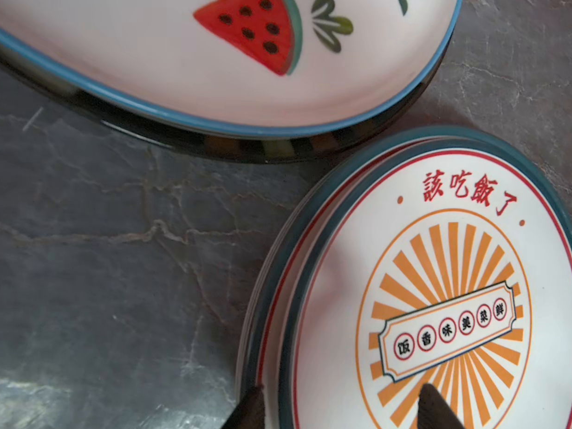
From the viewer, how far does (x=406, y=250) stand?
131 mm

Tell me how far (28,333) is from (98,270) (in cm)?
2.7

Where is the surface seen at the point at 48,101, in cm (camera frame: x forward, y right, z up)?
(12.9, -8.2, 3.7)

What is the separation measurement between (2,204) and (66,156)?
2.4 centimetres

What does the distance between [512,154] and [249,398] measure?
0.158 metres

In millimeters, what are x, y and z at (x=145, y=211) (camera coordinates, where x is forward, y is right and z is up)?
(134, -53, 1)

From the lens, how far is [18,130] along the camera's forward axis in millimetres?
126

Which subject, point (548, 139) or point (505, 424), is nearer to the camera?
point (505, 424)

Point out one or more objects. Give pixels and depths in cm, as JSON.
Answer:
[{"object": "sunburst plate", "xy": [443, 286], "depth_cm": 13.8}]

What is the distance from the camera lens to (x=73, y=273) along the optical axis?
0.127 meters

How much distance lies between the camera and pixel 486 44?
190 millimetres

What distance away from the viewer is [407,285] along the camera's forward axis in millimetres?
132

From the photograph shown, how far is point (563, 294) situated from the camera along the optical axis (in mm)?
153

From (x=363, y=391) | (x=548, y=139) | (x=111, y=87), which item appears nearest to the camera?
(x=111, y=87)

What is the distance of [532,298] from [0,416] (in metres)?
0.231

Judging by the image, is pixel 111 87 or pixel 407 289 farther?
pixel 407 289

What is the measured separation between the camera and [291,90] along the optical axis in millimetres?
115

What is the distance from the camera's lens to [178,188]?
0.137 metres
